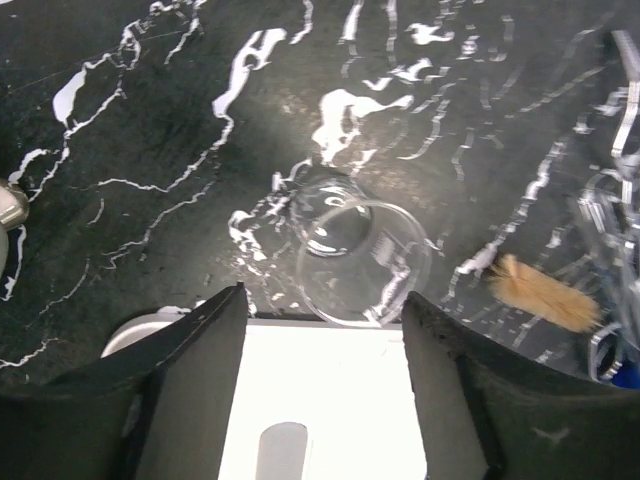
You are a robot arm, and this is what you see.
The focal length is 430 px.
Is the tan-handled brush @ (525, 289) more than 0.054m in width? no
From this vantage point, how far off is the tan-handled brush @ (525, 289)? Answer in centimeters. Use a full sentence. The estimated depth of the tan-handled brush @ (525, 289) from the camera is 26cm.
